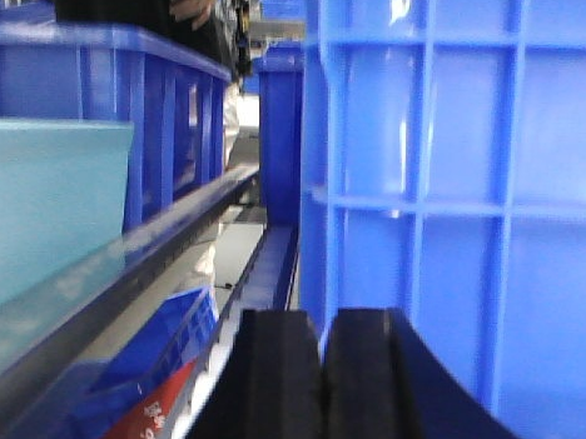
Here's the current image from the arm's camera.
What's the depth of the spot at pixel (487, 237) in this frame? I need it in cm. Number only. 20.9
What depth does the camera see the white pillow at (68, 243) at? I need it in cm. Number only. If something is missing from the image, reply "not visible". not visible
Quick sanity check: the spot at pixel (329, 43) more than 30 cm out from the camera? No.
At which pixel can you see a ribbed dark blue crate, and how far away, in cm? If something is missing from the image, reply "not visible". (481, 176), 20.3 cm
